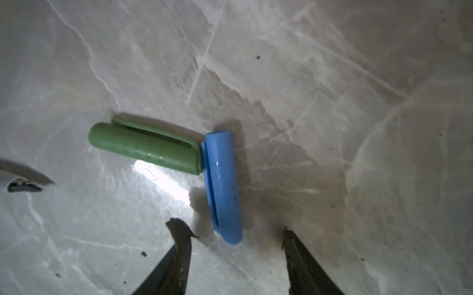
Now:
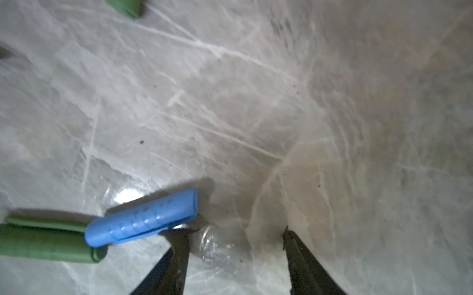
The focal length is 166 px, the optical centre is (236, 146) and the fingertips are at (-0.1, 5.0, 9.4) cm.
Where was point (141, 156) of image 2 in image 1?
[254, 74]
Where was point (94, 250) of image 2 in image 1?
[198, 163]
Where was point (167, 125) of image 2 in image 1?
[288, 41]
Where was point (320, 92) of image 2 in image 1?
[470, 22]
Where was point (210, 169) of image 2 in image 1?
[323, 98]
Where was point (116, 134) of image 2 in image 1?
[233, 45]
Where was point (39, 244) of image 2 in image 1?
[147, 146]
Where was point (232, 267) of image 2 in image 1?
[321, 212]
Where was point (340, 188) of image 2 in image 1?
[464, 142]
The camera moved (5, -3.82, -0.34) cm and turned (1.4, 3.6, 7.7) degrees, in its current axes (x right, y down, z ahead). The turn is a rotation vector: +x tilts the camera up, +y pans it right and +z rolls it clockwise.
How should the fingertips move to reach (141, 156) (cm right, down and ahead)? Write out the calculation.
Match in image 1: (254, 74)
Lens distortion: small
Without the rotation = (254, 74) rotated by (-1.4, -3.6, -7.7) degrees = (234, 78)
Shift in x = 234 - 141 = 93 px
Pixels from centre = 234 - 236 = -2 px
Depth = (focal length · move right - pixels from centre · move ahead) / shift = (166 · 5 - (-2) · (-0.34)) / 93 = (830 - 0.68) / 93 = 829.32 / 93 = 8.9 cm
Right of the camera = (x - centre x) · depth / focal length = (141 - 236) · 8.9 / 166 = -5.1 cm
Down from the camera = (y - centre y) · depth / focal length = (156 - 146) · 8.9 / 166 = 0.5 cm
Offset = (right, down, depth) - fingertips = (-5.1, 0.5, 8.9) - (-0.1, 5.0, 9.4) = (-5.0, -4.5, -0.5) cm
If I closed now, would that point be between the fingertips? no
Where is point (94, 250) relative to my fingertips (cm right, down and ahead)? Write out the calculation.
Match in image 1: (198, 163)
Lens distortion: small
Without the rotation = (198, 163) rotated by (-1.4, -3.6, -7.7) degrees = (190, 173)
Shift in x = 190 - 94 = 96 px
Pixels from centre = 190 - 236 = -46 px
Depth = (focal length · move right - pixels from centre · move ahead) / shift = (166 · 5 - (-46) · (-0.34)) / 96 = (830 - 15.64) / 96 = 814.36 / 96 = 8.5 cm
Right of the camera ≈ -7.3 cm
Down from the camera ≈ 5.0 cm
Offset = (right, down, depth) - fingertips = (-7.3, 5.0, 8.5) - (-0.1, 5.0, 9.4) = (-7.2, 0.0, -0.9) cm
If I closed now, would that point be between the fingertips? no
